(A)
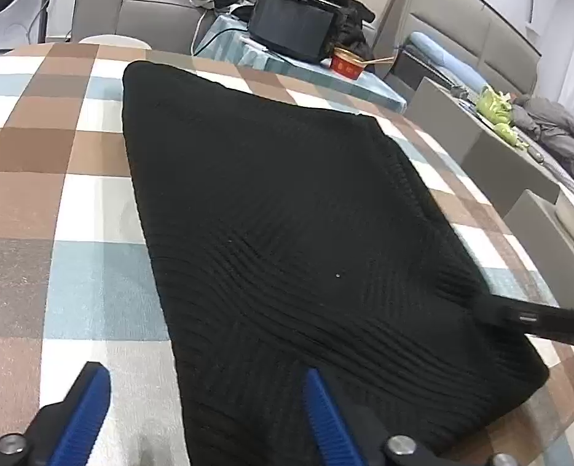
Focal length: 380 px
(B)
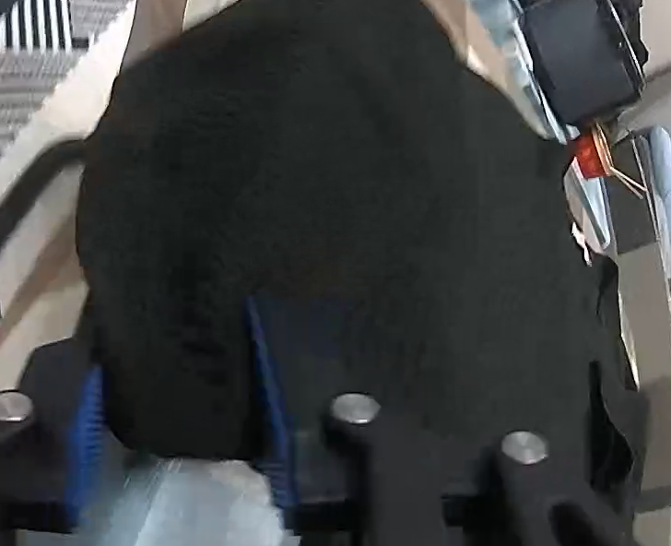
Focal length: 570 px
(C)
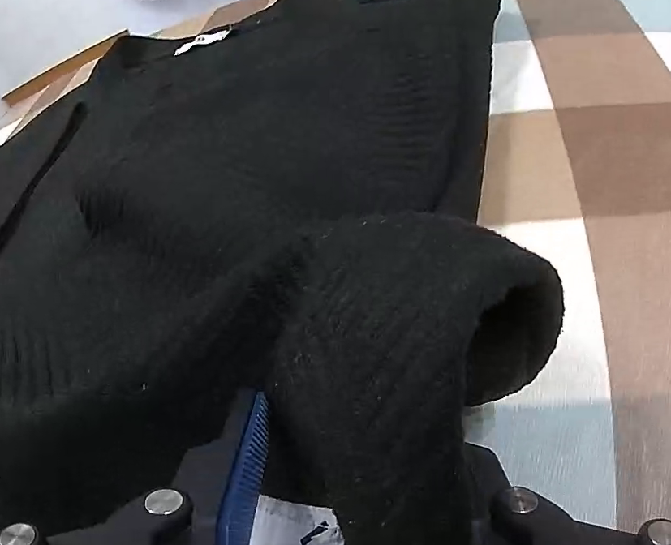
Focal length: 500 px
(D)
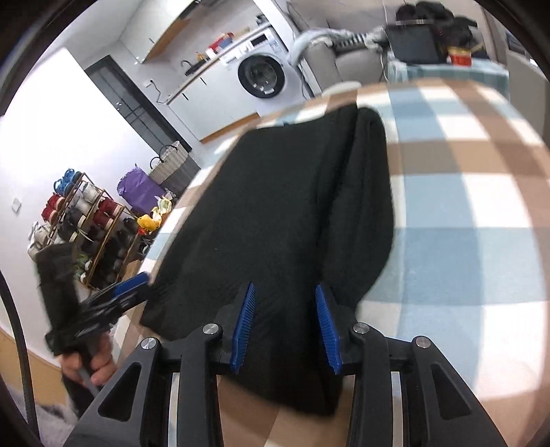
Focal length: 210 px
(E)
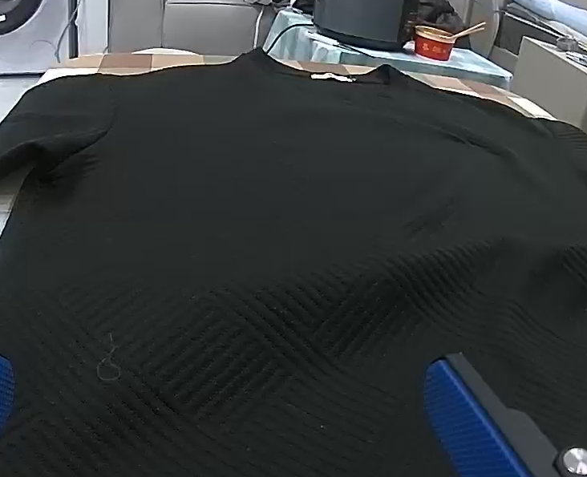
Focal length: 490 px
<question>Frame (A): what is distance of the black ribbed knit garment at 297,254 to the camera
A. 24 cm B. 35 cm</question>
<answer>A. 24 cm</answer>
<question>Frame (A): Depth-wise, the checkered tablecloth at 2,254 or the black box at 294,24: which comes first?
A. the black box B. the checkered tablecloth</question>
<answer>B. the checkered tablecloth</answer>
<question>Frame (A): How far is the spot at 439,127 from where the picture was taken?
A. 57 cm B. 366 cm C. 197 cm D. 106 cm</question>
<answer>D. 106 cm</answer>
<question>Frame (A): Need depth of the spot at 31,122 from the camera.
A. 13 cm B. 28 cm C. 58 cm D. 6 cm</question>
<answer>B. 28 cm</answer>
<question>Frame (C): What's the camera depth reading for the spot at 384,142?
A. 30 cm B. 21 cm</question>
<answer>B. 21 cm</answer>
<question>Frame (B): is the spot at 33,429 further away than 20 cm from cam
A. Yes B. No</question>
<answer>B. No</answer>
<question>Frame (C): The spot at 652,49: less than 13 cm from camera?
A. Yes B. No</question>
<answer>B. No</answer>
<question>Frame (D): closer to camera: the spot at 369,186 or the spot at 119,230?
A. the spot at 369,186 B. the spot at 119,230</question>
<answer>A. the spot at 369,186</answer>
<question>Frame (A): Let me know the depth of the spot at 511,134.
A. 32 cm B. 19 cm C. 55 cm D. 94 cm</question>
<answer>D. 94 cm</answer>
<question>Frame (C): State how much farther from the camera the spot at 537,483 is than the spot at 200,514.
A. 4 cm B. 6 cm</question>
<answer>A. 4 cm</answer>
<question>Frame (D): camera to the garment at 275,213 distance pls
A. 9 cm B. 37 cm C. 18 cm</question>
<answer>C. 18 cm</answer>
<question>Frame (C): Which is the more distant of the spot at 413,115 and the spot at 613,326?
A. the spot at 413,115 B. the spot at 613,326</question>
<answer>A. the spot at 413,115</answer>
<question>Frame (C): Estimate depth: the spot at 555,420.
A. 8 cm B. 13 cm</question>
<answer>B. 13 cm</answer>
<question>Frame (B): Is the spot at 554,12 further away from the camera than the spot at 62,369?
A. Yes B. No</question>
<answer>A. Yes</answer>
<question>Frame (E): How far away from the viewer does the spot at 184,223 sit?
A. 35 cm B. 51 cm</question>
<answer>A. 35 cm</answer>
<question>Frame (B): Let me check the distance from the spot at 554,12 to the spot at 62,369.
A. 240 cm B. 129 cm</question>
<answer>B. 129 cm</answer>
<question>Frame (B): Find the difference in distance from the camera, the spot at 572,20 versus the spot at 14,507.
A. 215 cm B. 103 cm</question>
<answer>B. 103 cm</answer>
